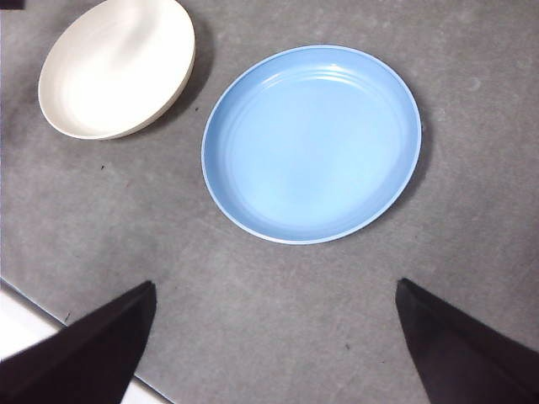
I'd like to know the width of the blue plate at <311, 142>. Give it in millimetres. 198 millimetres
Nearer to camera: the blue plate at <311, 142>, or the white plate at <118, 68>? the blue plate
